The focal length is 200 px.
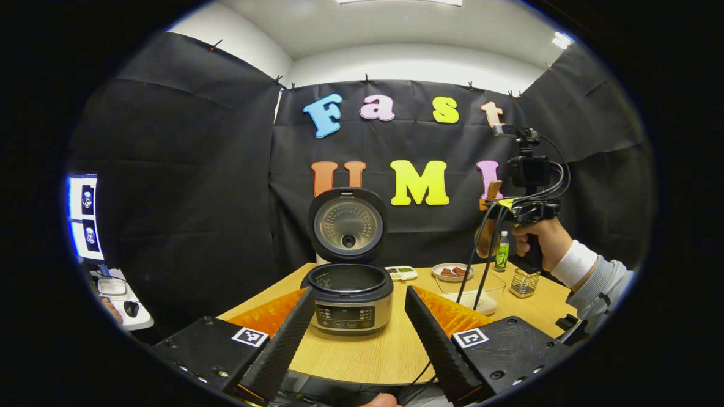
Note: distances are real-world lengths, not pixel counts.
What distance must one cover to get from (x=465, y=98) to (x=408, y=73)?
1.691 ft

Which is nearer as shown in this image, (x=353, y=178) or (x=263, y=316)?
(x=263, y=316)

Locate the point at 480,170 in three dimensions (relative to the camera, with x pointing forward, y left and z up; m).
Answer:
(1.010, -0.711, 0.232)

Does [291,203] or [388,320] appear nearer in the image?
[388,320]

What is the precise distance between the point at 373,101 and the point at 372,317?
1.28 m

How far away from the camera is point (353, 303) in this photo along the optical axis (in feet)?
1.11

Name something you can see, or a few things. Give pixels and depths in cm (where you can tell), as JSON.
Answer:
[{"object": "monitor", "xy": [83, 219]}, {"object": "mouse", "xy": [128, 308]}, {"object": "green bottle", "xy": [502, 255], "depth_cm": 67.2}, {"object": "rice cooker", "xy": [349, 302], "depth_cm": 33.8}, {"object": "wooden table", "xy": [381, 349], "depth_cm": 30.1}, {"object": "clear rice bowl", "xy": [474, 289]}]

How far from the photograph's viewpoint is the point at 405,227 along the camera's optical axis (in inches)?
40.88

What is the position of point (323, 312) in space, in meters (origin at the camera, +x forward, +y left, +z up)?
(0.341, 0.082, -0.256)

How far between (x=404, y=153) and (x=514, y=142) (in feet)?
2.68

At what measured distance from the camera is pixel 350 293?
36.2 cm

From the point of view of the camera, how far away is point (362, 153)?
109.3 cm

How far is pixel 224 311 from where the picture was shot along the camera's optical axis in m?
0.67

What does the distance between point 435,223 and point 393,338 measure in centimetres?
79.4

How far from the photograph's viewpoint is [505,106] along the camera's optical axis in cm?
100.3

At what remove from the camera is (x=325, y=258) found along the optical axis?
0.56m

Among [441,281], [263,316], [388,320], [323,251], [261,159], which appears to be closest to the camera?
[263,316]

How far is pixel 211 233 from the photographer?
714 mm
